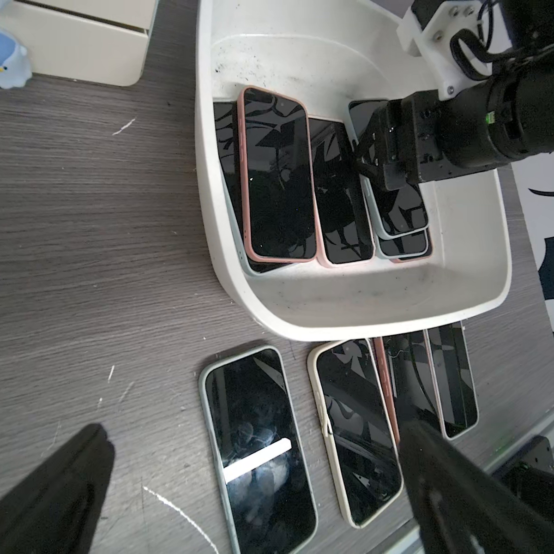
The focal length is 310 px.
Measured along the approach axis, the fingertips are short of the laid-out phone at 267,497 by 0.079 metres.
The top phone at 280,216 sits 0.203 metres from the gripper's fingertips.
The end effector points straight at the laid-out phone at 267,497 after shifting 0.015 metres right and 0.173 metres down.
